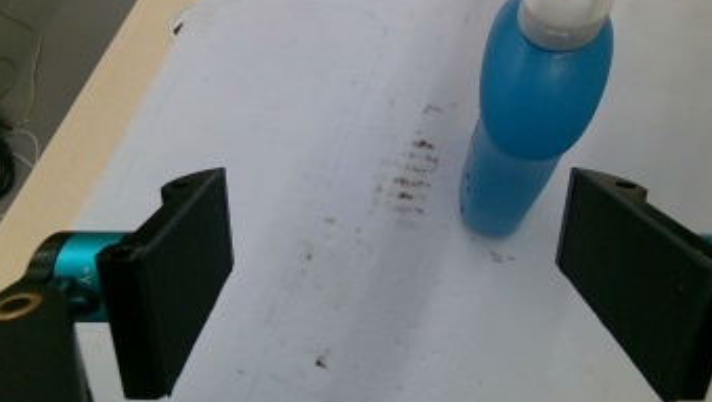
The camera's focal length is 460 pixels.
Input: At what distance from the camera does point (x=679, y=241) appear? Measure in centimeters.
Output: It's roughly 7.2 centimeters from the lens.
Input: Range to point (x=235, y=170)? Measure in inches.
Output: Close to 15.0 inches.
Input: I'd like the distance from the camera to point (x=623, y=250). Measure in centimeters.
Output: Estimated at 8.6 centimeters.
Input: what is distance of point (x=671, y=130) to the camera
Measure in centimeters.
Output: Maybe 33.9 centimeters.
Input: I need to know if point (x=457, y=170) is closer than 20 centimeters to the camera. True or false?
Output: false
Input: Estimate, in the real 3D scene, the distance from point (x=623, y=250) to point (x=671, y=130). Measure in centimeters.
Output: Looks like 32.2 centimeters.
